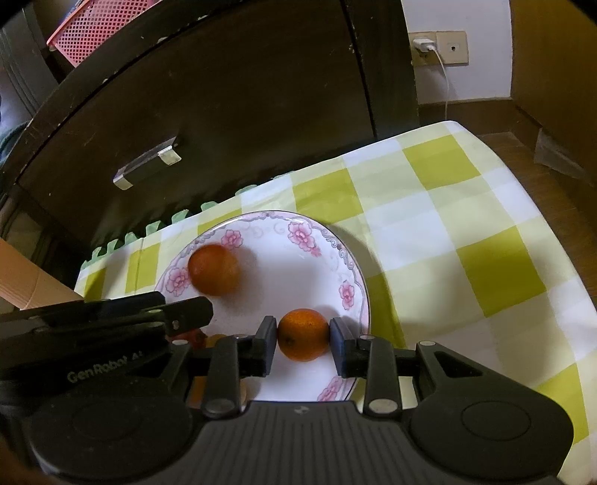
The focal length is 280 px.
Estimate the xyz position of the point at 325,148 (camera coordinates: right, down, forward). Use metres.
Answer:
(0.025, -0.110, 0.260)

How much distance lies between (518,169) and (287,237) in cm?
69.3

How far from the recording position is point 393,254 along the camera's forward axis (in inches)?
7.74

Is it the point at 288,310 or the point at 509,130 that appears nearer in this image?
the point at 288,310

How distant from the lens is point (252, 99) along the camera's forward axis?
21.3cm

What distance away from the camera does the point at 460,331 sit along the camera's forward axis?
153mm

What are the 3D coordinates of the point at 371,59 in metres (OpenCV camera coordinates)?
(0.059, -0.167, 0.182)

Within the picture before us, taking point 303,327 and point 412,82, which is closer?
point 303,327

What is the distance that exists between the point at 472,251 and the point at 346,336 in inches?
5.02

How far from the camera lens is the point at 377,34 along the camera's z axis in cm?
16.3

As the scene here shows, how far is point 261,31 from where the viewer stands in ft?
0.528

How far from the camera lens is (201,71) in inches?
7.25

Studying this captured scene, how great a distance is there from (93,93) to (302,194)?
235 millimetres

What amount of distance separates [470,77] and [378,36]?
572mm

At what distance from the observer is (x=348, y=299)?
0.169 meters

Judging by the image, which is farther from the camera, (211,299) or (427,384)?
(211,299)

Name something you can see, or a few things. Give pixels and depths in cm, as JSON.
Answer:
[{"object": "small orange fruit", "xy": [304, 336], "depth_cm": 13.3}, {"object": "flowered plate", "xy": [351, 261], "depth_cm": 16.8}, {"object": "green-checked cloth", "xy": [466, 231], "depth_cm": 18.1}]

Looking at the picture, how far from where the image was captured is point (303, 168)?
0.276 metres
